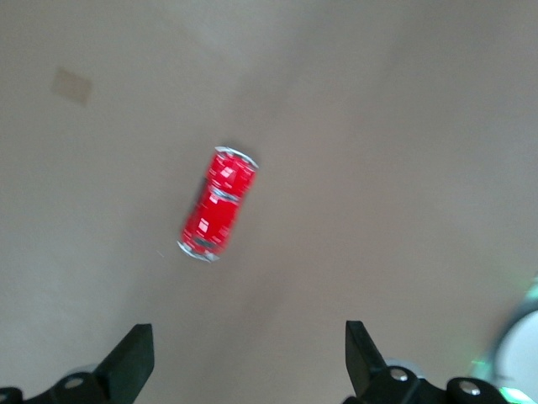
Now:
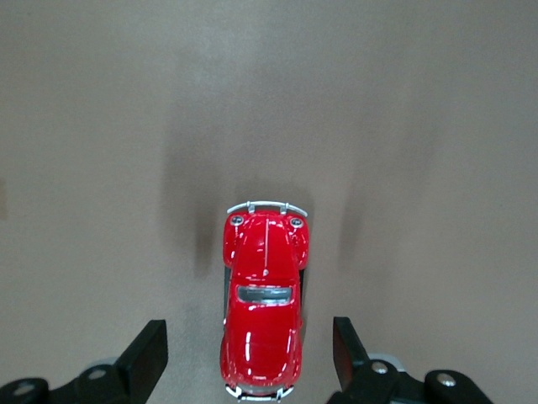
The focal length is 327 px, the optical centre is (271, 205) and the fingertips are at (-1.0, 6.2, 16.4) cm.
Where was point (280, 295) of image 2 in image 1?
[234, 200]
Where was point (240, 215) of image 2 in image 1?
[223, 154]
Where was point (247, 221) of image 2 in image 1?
[226, 158]
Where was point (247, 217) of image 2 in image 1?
[227, 156]
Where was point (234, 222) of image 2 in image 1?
[219, 156]
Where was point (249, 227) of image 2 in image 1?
[226, 161]
